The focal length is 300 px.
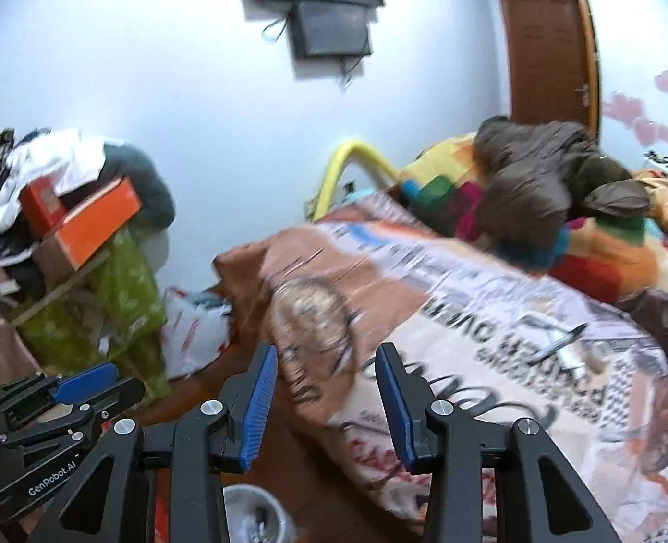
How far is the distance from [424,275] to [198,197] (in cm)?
96.4

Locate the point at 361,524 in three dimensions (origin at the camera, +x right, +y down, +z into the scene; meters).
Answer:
(0.075, 0.609, 0.516)

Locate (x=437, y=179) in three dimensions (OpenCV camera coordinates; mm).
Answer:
(310, -275, 815)

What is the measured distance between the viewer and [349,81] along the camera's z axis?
125.8 centimetres

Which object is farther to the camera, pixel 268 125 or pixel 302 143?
pixel 302 143

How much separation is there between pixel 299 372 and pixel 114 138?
1042 millimetres

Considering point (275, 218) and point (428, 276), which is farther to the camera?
point (275, 218)

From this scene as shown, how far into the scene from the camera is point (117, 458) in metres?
0.049

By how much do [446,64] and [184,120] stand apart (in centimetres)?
174.2

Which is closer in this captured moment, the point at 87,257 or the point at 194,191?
the point at 87,257

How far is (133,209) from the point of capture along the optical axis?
0.603 meters

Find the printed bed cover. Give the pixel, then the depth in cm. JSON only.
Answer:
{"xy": [476, 344], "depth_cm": 37.3}

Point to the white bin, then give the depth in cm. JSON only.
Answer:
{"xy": [254, 524], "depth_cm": 51.4}

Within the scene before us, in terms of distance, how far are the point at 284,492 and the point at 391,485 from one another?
0.471 m

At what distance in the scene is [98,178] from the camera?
0.527 m

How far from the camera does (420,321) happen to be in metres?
0.428

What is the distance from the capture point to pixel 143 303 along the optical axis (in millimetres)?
655

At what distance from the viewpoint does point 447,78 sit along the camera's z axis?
1.648 m

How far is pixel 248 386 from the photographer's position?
8.8 centimetres

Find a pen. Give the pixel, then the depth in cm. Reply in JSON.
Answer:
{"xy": [557, 342], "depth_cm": 33.5}
